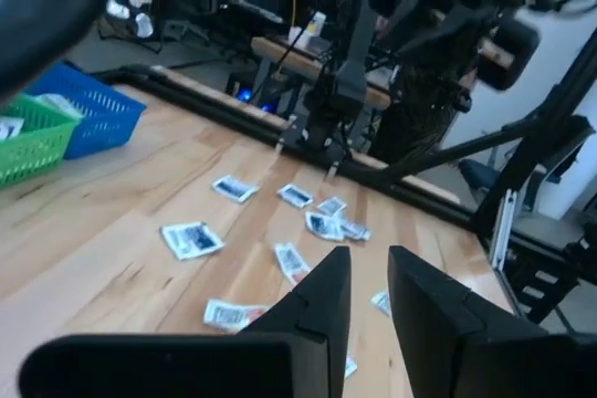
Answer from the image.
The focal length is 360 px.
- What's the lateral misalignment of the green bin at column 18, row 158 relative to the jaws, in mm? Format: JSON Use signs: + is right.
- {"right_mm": -299}
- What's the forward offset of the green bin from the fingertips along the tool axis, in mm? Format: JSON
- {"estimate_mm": 215}
